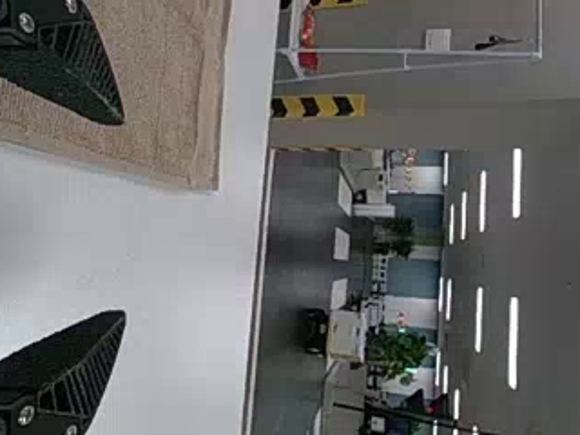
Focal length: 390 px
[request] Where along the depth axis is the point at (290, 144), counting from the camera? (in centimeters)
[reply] 285
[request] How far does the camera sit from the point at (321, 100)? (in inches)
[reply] 87
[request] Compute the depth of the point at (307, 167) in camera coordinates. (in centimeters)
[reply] 451
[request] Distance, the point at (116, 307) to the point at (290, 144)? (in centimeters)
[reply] 262
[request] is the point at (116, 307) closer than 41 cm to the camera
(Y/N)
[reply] Y
